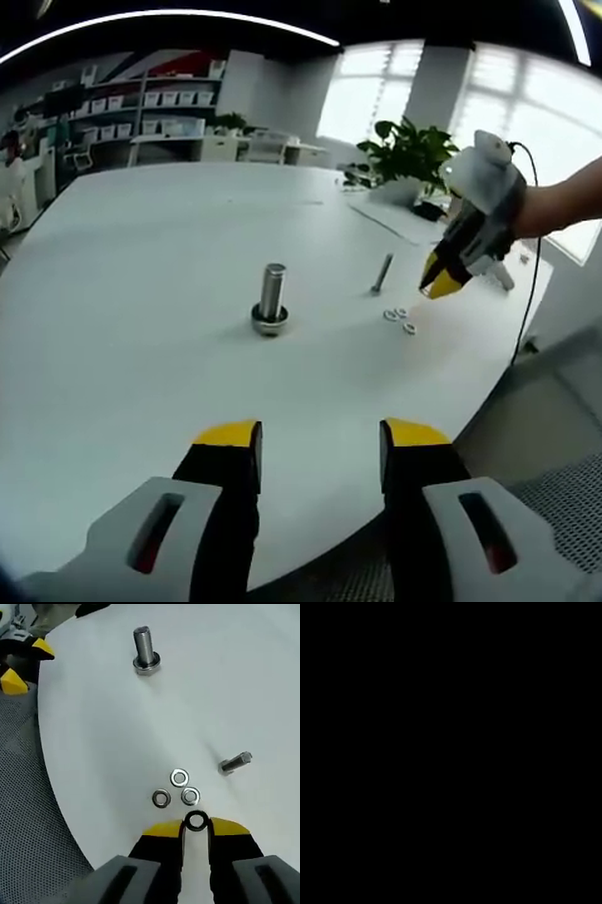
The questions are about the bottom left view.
Find the distance between the bolt @ <235, 763> and the camera. (in cm) Format: JSON

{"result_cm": 12.0}

Where along the depth axis is the white table @ <278, 680>, counting from the camera? (in cm) Format: JSON

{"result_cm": 16.9}

distance camera pixel <165, 631>
(in cm) Format: JSON

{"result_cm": 22.4}

distance from camera to pixel <112, 635>? (in cm) Format: JSON

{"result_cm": 24.5}

Pixel <282, 797> is it farther from camera than pixel <54, 709>? Format: JSON

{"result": false}

what is distance of pixel <226, 717> to the camera
(in cm) Format: JSON

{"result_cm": 17.1}

What is the distance between the camera and pixel <180, 650>? (in cm) Format: JSON

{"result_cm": 20.6}

